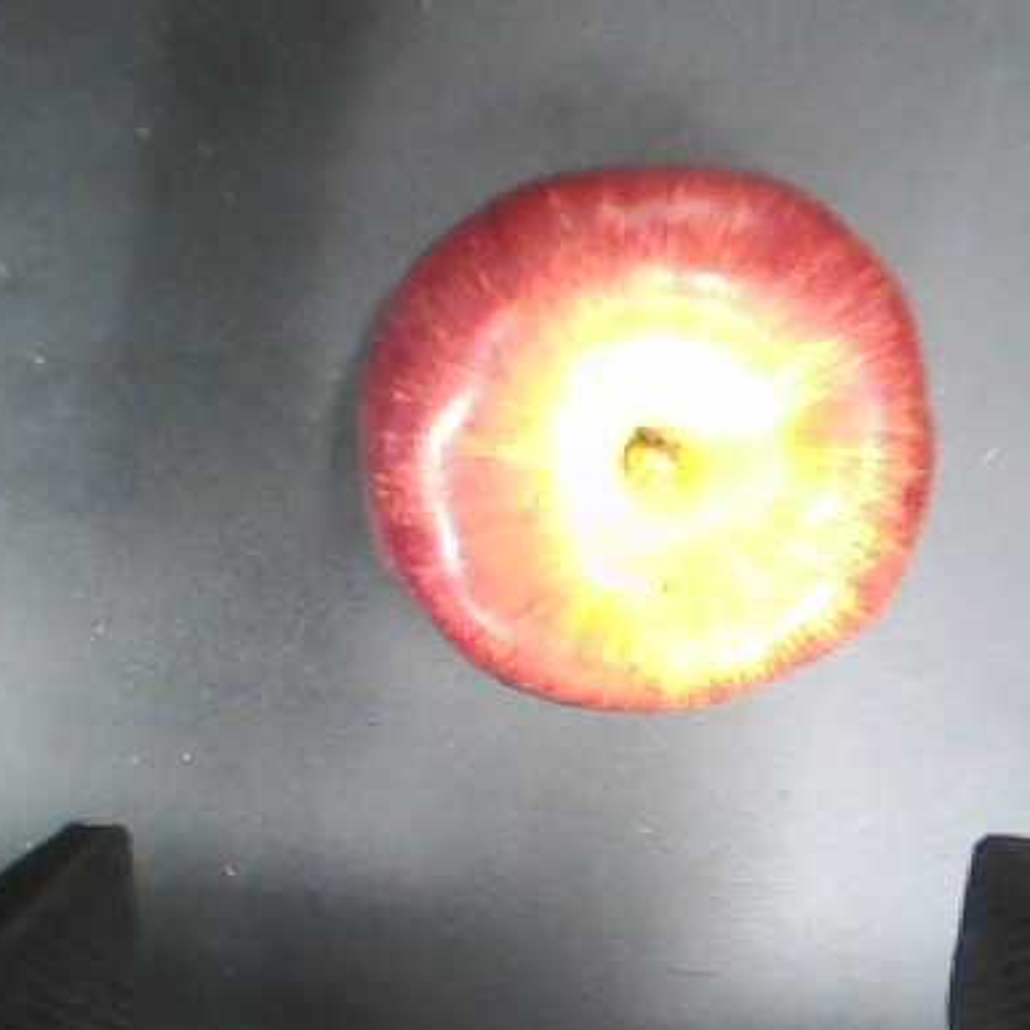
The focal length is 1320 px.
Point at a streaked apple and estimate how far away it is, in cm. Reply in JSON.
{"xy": [647, 441], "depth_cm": 15.9}
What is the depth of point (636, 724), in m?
0.235
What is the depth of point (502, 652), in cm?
16.9
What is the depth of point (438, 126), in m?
0.217
